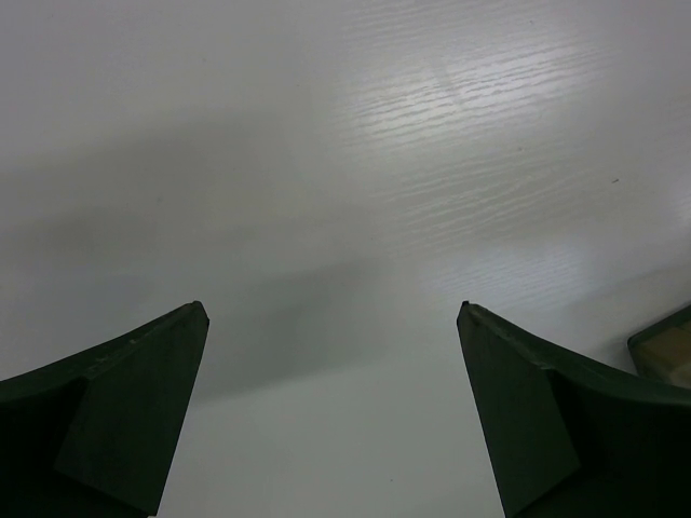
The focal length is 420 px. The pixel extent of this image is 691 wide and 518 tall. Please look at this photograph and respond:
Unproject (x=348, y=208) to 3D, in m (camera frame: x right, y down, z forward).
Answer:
(-0.001, -0.027, 0.222)

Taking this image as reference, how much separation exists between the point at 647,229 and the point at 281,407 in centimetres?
23.8

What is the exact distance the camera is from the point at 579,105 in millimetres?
220

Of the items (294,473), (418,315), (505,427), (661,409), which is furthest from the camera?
(294,473)

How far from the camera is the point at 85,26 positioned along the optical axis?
0.616 ft

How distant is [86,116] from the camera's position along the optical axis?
19.7 centimetres

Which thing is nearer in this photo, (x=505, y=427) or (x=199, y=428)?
(x=505, y=427)

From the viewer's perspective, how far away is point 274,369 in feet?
0.798

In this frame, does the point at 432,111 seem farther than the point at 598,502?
Yes

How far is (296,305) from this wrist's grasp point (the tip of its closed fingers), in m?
0.088

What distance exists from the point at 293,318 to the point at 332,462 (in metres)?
0.101

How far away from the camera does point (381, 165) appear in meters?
0.218

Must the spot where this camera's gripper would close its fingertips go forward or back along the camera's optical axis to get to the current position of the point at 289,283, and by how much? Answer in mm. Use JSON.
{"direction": "forward", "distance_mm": 81}

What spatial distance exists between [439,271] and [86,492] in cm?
18.9

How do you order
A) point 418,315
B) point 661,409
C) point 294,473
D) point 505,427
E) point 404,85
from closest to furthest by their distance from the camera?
point 661,409, point 505,427, point 404,85, point 418,315, point 294,473

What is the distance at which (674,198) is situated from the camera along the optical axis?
24.0 cm

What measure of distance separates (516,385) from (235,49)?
0.608 ft

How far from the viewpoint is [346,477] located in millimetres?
269

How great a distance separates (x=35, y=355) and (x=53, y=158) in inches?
4.23

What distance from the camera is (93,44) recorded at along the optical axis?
19.0 centimetres

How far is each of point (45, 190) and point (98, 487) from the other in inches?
6.75

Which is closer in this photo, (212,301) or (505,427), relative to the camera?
(505,427)

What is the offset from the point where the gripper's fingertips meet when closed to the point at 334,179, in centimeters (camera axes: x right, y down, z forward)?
(-0.1, -5.9, 6.8)

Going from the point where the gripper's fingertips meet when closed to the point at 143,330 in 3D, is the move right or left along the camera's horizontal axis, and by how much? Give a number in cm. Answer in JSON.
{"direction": "left", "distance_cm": 5.0}

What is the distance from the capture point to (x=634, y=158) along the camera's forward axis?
23.1 cm

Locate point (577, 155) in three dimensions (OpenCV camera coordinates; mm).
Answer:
(123, -56, 227)

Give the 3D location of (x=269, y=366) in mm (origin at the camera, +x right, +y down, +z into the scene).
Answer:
(-46, 61, 242)
